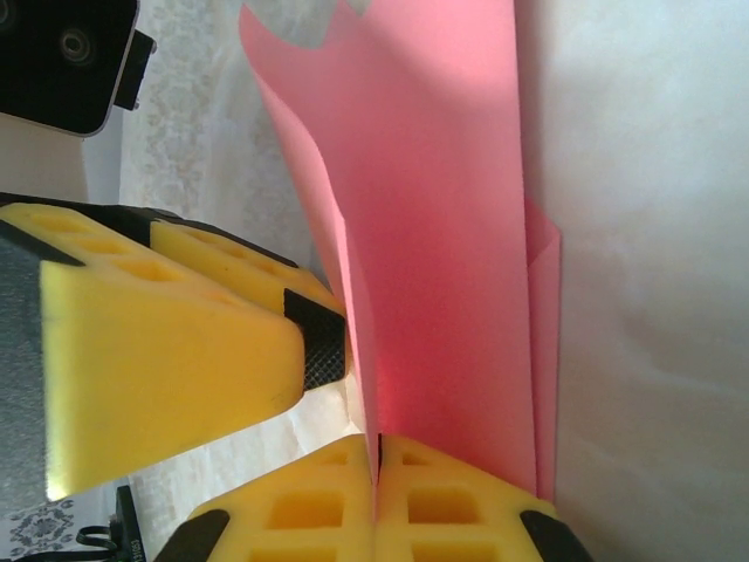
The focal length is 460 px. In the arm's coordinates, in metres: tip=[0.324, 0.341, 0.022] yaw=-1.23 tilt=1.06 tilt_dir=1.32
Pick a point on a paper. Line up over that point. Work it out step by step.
Paper: at (396, 117)
Going straight down, the gripper lands at: (377, 460)
Error right in the picture ≈ -0.001 m
Error up in the picture ≈ 0.074 m
Picture right, in the arm's axes = (cos(yaw), sin(yaw)) = (cos(-1.23), sin(-1.23)) = (0.334, -0.942)
Picture up, in the arm's axes = (-sin(yaw), cos(yaw)) = (0.942, 0.334)
Move = error right × picture right + error up × picture up = -0.001 × (0.334, -0.942) + 0.074 × (0.942, 0.334) = (0.069, 0.026) m
Goal = tip + move = (0.324, 0.341) + (0.069, 0.026) = (0.393, 0.367) m
Length of the move = √(0.069² + 0.026²) = 0.074 m
Lined up to begin with (within 0.02 m)? 0.074 ≥ 0.02, so no
